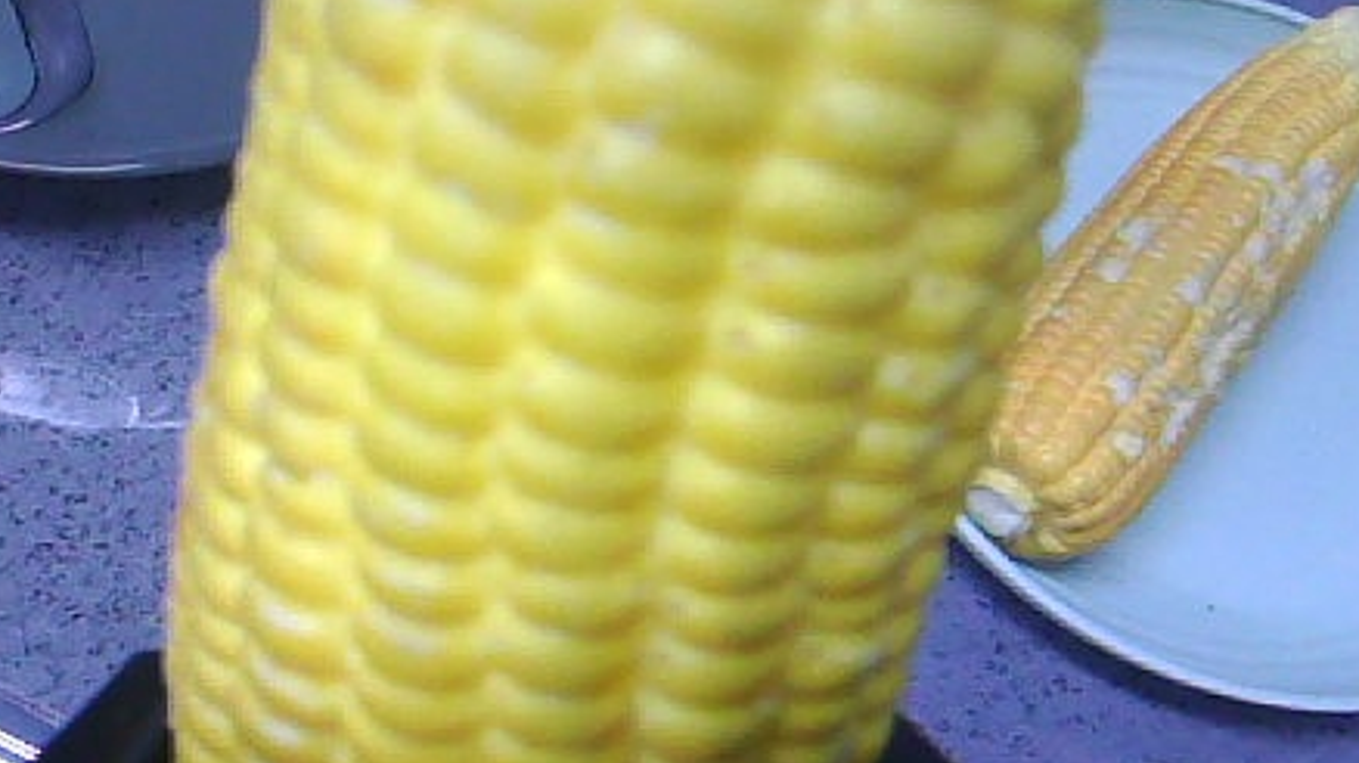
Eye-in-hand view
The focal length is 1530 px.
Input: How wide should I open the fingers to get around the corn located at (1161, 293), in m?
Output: 0.045 meters
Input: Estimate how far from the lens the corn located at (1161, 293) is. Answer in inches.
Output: 13.5 inches
